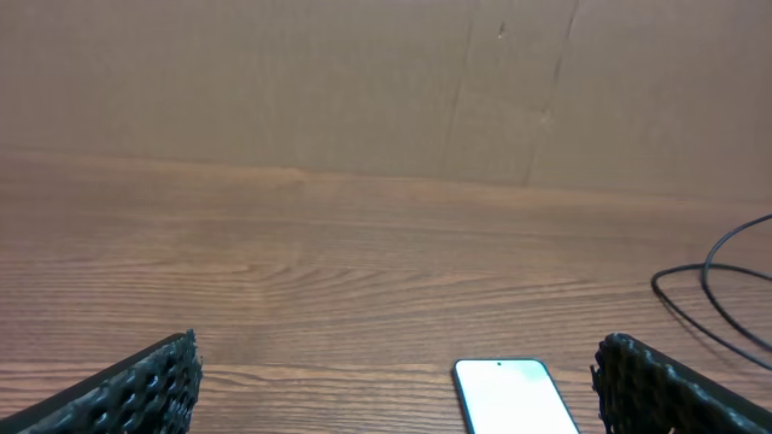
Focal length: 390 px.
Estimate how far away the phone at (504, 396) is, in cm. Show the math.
Actual span: about 7.5 cm
Edge pixels: (460, 396), (560, 396)
Span in pixels = 560 - 460 = 100 px
Distance = focal length * actual span / span in pixels = 390 * 7.5 / 100 = 29.2 cm
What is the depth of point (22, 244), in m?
0.380
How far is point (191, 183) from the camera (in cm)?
53.1
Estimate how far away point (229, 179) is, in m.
0.555
